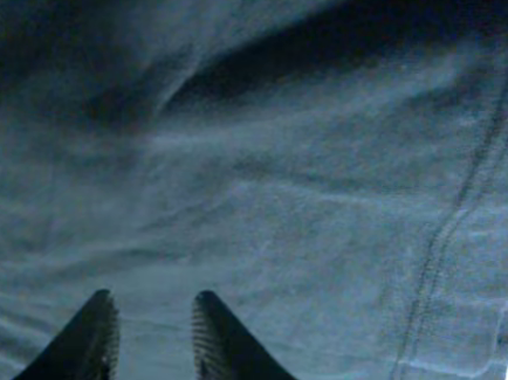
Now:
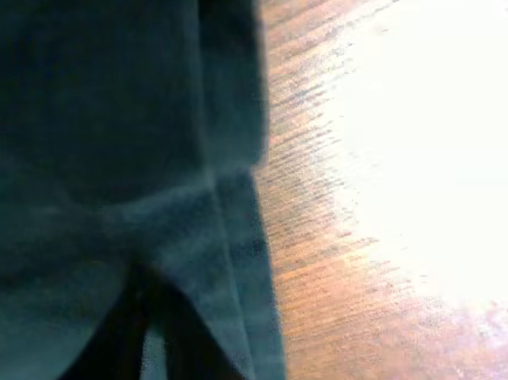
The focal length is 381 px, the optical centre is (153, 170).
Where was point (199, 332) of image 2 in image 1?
on the gripper
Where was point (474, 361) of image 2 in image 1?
out of view
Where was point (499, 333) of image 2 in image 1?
out of view
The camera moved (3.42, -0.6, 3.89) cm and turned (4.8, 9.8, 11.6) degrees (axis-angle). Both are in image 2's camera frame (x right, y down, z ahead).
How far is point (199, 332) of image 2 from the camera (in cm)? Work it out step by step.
In image 1: it moves with the camera, so can't triangulate
Depth ≈ 6.9 cm
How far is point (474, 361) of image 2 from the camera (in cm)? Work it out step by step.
In image 1: out of view, so can't triangulate
Depth ≈ 10.3 cm
